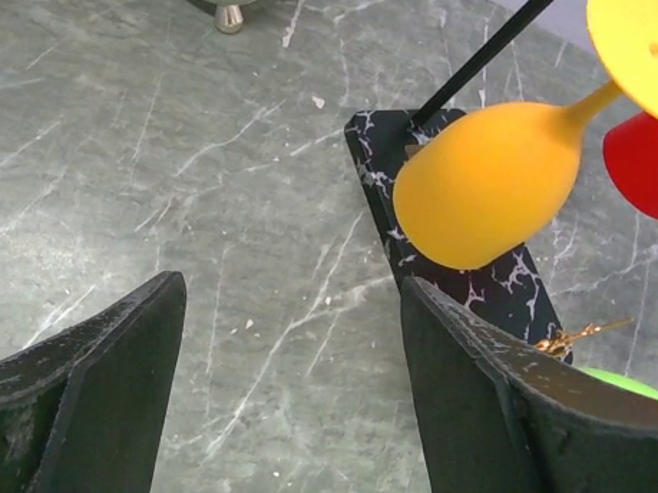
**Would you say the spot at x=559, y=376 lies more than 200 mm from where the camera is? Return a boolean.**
false

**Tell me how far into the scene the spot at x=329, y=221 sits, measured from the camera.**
467 mm

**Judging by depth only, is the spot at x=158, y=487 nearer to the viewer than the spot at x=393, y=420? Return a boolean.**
true

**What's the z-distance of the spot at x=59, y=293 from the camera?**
358 mm

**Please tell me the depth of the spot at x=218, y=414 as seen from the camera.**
373 mm

